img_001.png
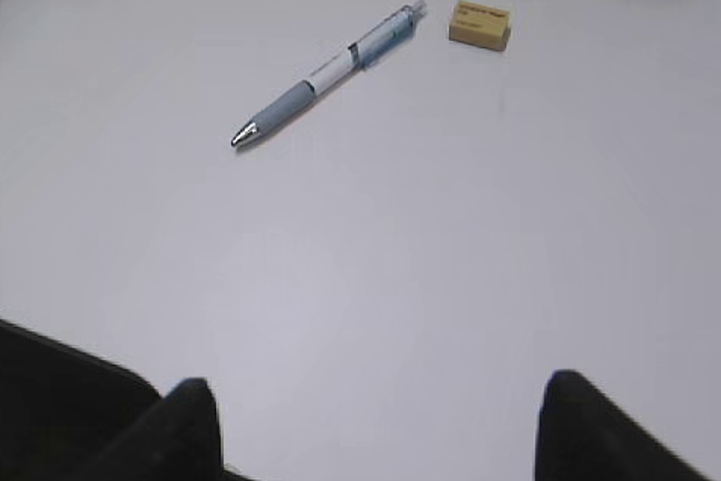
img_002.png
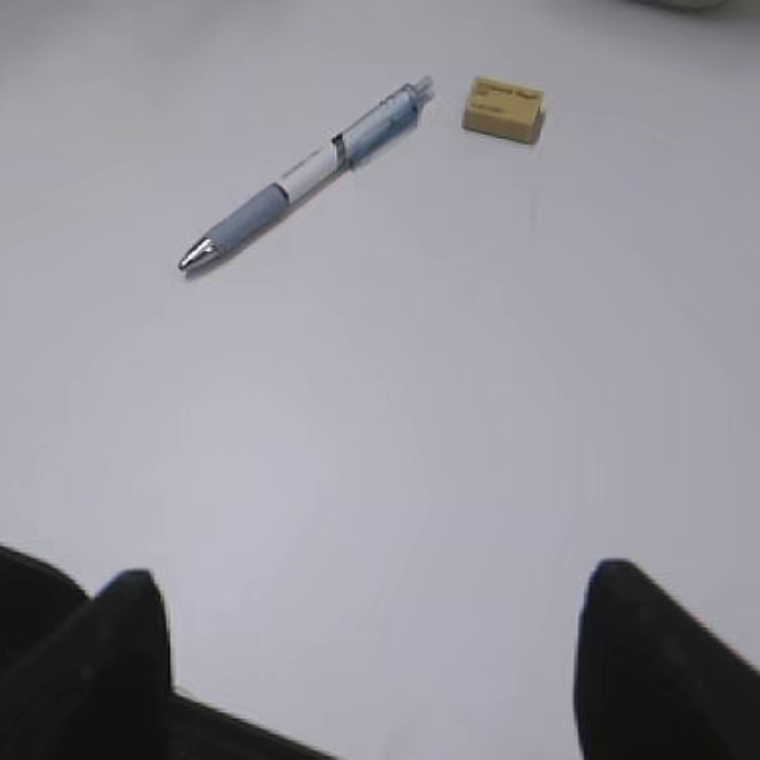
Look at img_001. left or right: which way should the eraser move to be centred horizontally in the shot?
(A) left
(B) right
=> A
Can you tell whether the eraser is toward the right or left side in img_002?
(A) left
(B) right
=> B
